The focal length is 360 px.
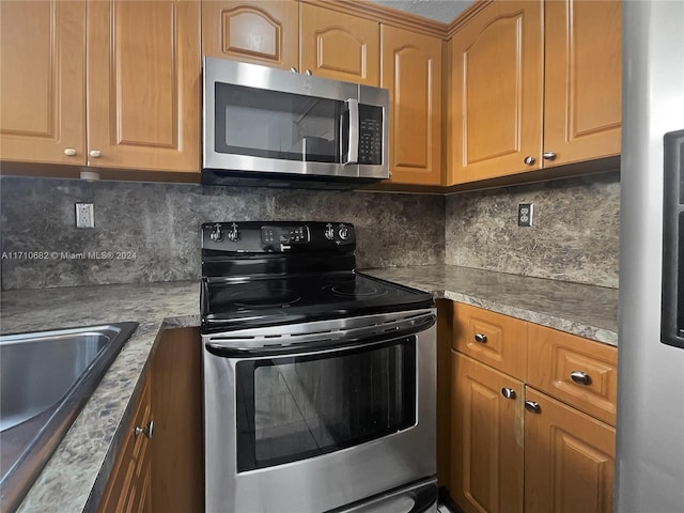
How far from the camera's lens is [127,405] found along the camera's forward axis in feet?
1.78

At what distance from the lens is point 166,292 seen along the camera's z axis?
4.44ft

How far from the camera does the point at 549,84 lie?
1.26m

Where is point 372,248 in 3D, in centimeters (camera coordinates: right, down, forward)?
(17, -4, 196)

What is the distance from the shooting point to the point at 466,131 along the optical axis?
5.41 ft

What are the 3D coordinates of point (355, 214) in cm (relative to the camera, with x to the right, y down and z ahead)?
(7, -23, 191)

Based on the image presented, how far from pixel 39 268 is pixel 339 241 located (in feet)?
4.01

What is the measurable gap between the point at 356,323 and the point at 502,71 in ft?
3.86

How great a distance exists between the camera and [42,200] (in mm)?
1397

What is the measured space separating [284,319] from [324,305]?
0.46 feet

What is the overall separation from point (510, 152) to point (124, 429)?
149 cm

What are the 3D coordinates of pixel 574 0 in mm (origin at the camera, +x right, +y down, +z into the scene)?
(762, -839, 1172)

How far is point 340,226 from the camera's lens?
172 centimetres

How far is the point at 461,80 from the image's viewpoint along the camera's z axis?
167cm

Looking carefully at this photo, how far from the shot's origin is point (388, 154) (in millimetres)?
1514

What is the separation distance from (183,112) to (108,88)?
0.24m

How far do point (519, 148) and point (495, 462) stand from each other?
1.14m

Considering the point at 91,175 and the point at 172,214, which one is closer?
the point at 91,175

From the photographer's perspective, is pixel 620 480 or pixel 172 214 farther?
pixel 172 214

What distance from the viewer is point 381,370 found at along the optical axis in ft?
3.99

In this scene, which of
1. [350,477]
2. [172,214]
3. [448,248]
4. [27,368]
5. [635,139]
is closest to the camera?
[635,139]

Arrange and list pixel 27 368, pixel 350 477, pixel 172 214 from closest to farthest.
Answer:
pixel 27 368
pixel 350 477
pixel 172 214

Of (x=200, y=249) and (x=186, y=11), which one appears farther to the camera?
(x=200, y=249)
